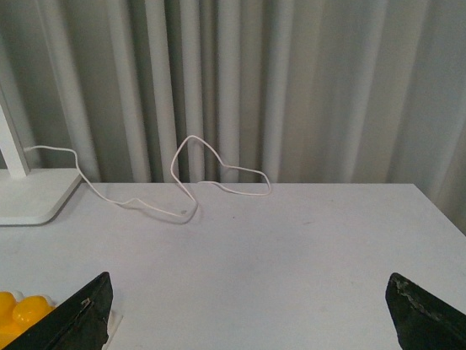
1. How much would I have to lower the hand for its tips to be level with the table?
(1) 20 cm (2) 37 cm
(1) 20 cm
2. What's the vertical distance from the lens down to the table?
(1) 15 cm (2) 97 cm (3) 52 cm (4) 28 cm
(4) 28 cm
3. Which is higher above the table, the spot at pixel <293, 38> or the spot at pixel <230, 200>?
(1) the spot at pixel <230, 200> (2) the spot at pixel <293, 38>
(2) the spot at pixel <293, 38>
